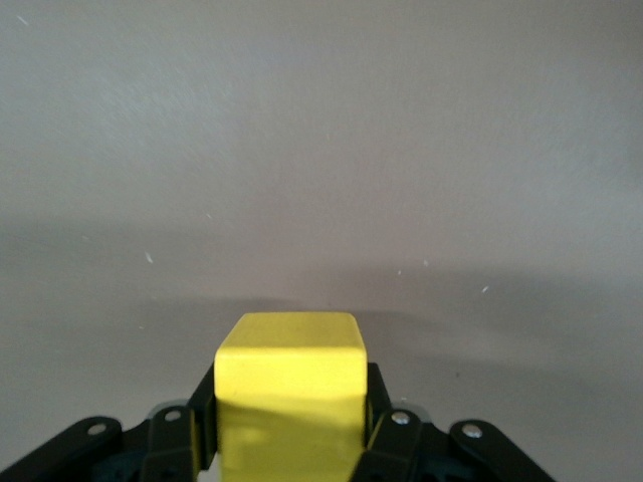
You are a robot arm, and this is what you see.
For the log: distance between pixel (x=486, y=158) and pixel (x=615, y=405) (centimetres)? Use a full sentence. Taking depth into account, pixel (x=486, y=158) and pixel (x=615, y=405) are 16.2 cm apart.
Find the real distance, not the image one, between pixel (x=340, y=79) and pixel (x=93, y=251). Use centimetres. Tell me briefly. Straight-line distance, pixel (x=340, y=79) to pixel (x=93, y=251): 17.1 cm.
How far away from the viewer does pixel (x=486, y=158) sit (centimetres)? Use a full sentence. The camera is separated from pixel (x=486, y=158) by 20.8 cm.
What distance is there between pixel (x=122, y=143) and pixel (x=576, y=466) (centimetres)? Use a full sentence. The 3D distance between pixel (x=122, y=143) and pixel (x=576, y=466) comes to 32.4 cm.
what depth is pixel (x=122, y=143) at
Use centimetres. Use a full sentence. The camera depth at pixel (x=122, y=143) is 21.6 cm.
What depth does the camera see pixel (x=340, y=79) at (centimetres)? Use a full sentence. Measured from the camera, pixel (x=340, y=79) is 20.6 cm away.
